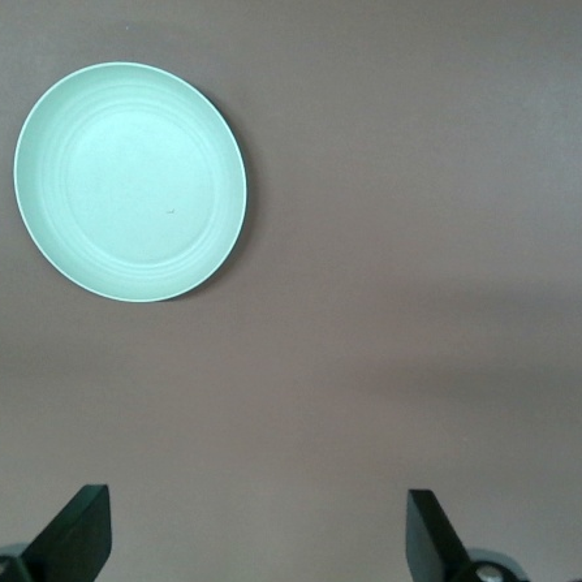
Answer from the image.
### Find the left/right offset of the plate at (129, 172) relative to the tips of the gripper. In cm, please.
15.2 cm left

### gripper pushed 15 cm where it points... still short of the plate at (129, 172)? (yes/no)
Yes

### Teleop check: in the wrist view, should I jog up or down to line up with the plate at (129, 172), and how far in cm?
16.1 cm up

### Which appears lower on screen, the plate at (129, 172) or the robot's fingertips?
The robot's fingertips

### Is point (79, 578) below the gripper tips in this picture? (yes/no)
Yes

